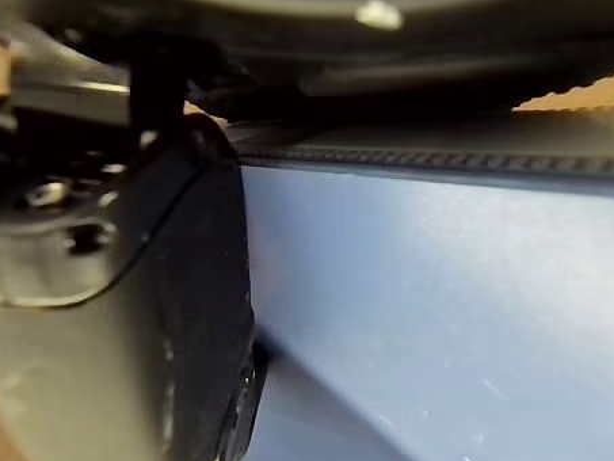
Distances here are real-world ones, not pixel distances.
Please estimate how far the spot at [289, 324] lies from the spot at [264, 210]. around 2.6 cm
camera to the spot at [161, 312] distance pls around 6.2 cm
does the spot at [239, 427] exceed 4 cm in distance from the camera yes
